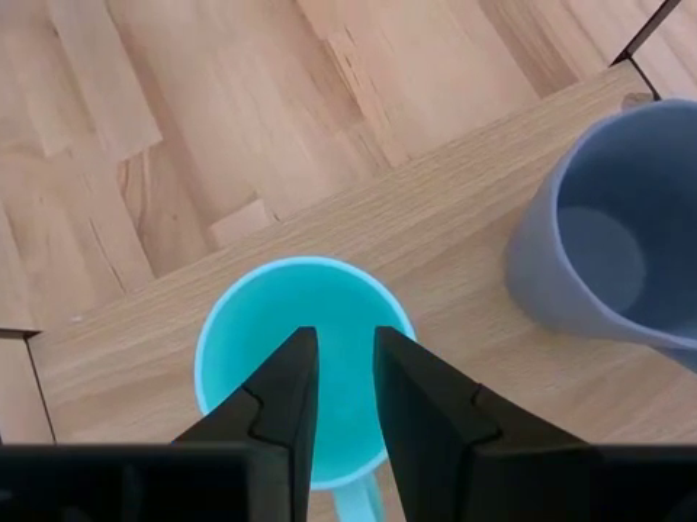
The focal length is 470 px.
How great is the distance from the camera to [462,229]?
0.27 meters

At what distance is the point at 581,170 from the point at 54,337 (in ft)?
0.99

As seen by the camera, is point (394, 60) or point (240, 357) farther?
point (394, 60)

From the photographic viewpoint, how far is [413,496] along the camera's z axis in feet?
0.28

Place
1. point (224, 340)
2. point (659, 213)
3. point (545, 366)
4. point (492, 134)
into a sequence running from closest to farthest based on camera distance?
point (224, 340) → point (659, 213) → point (545, 366) → point (492, 134)

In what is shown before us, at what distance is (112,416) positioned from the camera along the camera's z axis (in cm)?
26.4

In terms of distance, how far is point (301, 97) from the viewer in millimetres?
343

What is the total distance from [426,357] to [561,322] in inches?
6.13

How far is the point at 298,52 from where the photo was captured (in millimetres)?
350

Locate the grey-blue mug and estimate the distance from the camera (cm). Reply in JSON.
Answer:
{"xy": [638, 232], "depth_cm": 25.1}

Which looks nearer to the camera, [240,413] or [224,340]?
[240,413]

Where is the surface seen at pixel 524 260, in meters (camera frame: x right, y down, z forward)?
(0.078, 0.000, 0.217)

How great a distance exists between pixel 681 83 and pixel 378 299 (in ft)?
0.94

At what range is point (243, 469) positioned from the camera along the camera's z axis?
36mm

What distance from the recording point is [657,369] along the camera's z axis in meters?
0.25

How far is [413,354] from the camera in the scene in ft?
0.30

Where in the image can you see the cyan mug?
(346, 319)

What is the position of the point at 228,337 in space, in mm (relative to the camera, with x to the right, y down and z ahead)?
(-50, 32, 192)

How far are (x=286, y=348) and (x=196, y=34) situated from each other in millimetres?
348
